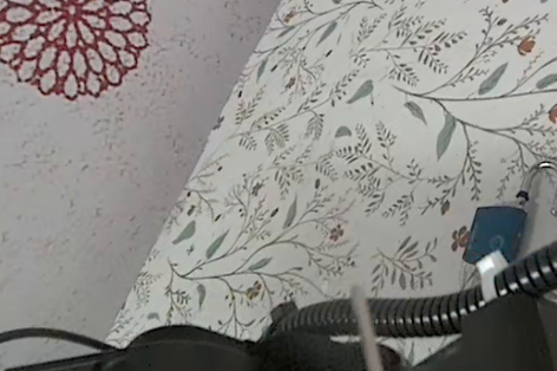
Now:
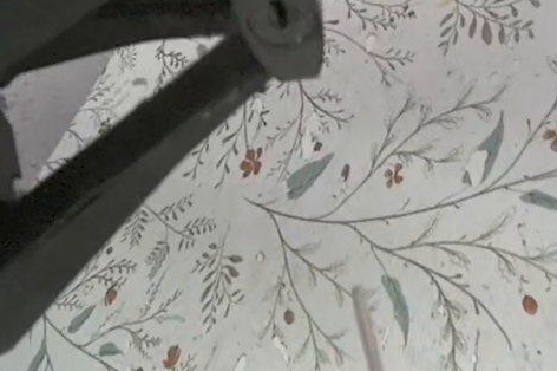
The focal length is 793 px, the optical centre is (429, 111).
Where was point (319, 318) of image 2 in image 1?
out of view
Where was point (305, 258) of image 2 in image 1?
out of view
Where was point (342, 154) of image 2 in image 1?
out of view
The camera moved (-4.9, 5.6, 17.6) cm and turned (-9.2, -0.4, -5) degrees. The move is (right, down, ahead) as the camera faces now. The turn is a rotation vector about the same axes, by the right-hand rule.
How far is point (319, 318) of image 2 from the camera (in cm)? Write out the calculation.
Same point in image 1: out of view, so can't triangulate
Estimated depth ≈ 36.5 cm
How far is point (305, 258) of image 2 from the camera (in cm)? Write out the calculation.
Same point in image 1: out of view, so can't triangulate
Estimated depth ≈ 38.9 cm
